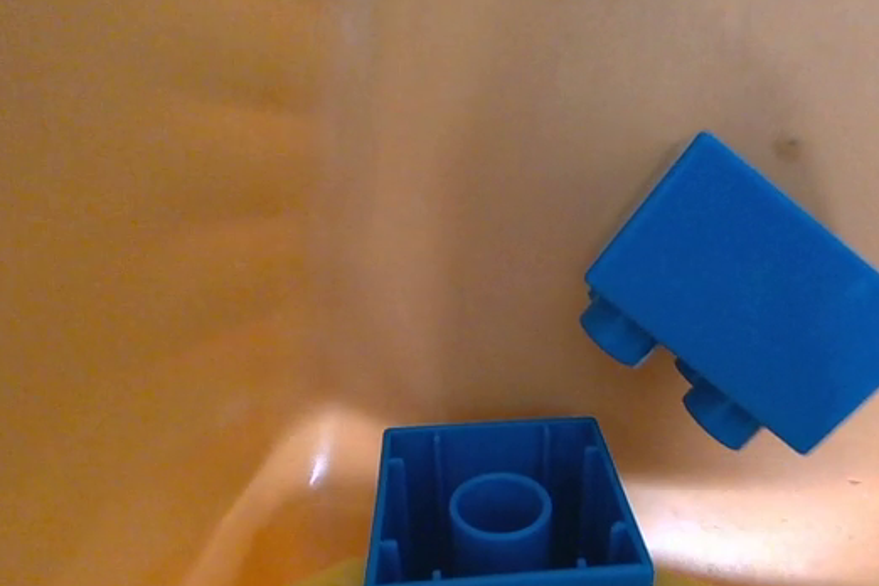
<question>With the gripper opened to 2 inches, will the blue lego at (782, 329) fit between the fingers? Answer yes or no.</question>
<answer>yes</answer>
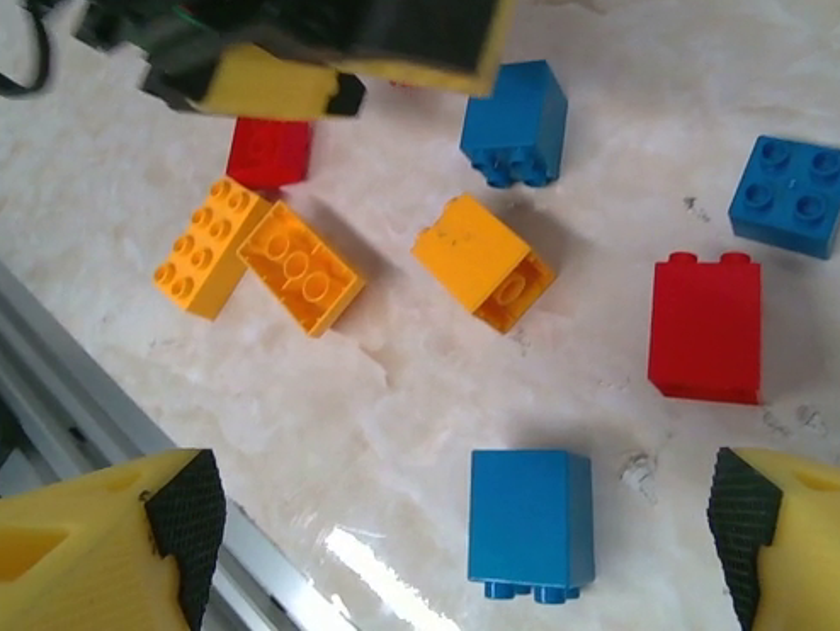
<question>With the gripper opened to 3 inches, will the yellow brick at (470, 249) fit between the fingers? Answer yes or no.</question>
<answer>yes</answer>
